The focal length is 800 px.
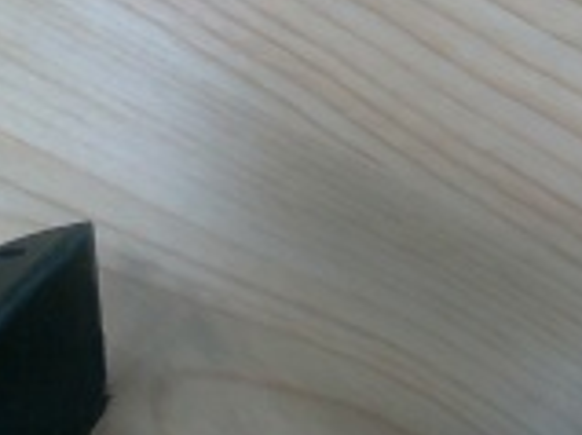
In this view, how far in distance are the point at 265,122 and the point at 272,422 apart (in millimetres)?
46

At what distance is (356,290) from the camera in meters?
0.108

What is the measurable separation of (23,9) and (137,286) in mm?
56

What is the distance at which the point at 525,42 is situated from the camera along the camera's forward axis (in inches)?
4.99

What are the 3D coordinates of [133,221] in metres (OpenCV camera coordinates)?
(-0.022, 0.001, 0.114)

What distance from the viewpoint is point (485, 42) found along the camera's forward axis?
0.127 meters

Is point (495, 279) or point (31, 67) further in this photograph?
point (31, 67)

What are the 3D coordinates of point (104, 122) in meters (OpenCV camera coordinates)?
(-0.028, -0.014, 0.123)

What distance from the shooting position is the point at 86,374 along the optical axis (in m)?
0.088

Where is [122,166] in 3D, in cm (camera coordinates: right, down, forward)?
(-2.5, -0.8, 11.9)

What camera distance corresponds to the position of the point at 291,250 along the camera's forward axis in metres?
0.111

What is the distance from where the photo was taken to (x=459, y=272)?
0.354 feet

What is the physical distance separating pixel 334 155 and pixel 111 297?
0.124ft

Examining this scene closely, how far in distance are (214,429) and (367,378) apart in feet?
0.067

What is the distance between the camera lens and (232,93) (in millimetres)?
125

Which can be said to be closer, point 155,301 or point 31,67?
point 155,301

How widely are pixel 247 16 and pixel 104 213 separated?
1.63 inches

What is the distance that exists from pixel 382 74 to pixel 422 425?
5.5 centimetres

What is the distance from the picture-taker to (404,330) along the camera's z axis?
10.4 cm

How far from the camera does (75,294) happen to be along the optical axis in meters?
0.083
